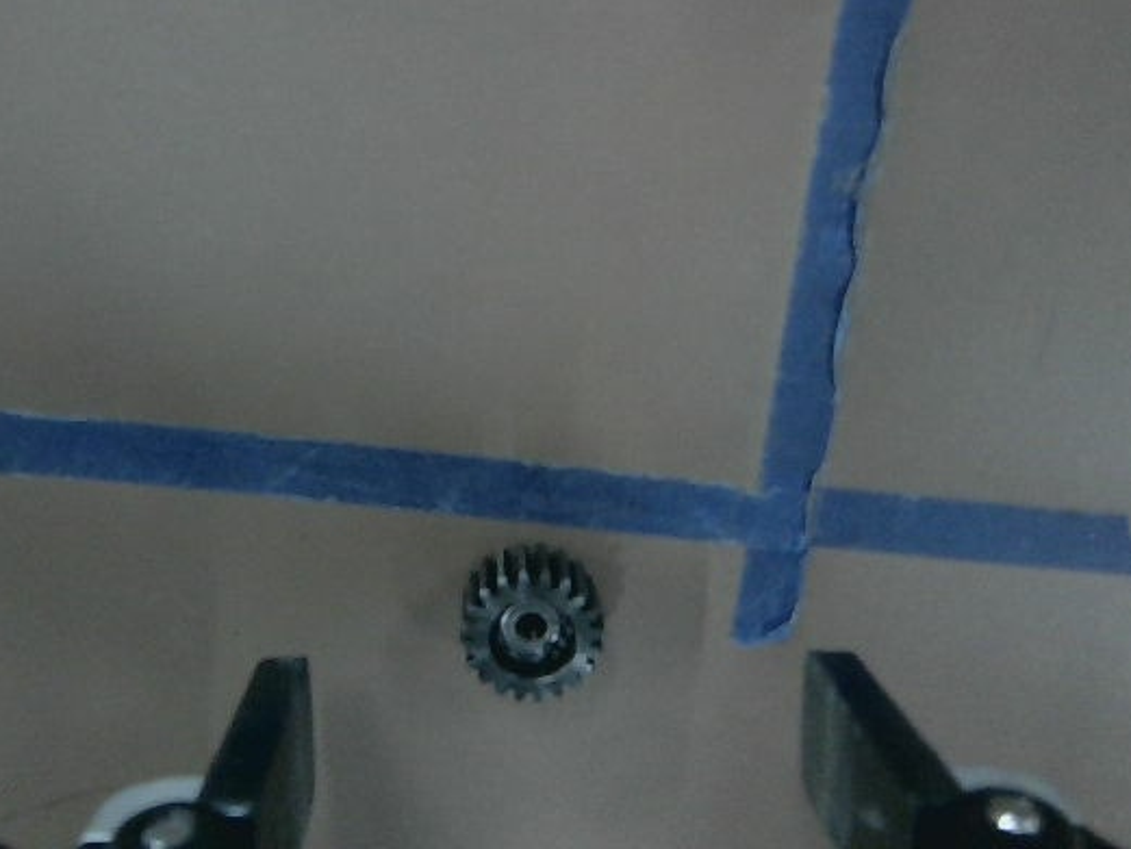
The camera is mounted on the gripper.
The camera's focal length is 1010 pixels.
Input: Set the gripper width for the bearing gear: how wide is it in millimeters? No need to be exact.
Output: 22 mm
Input: what is distance of the bearing gear to the camera
Report lengths in millimeters. No need to be exact.
Output: 158 mm
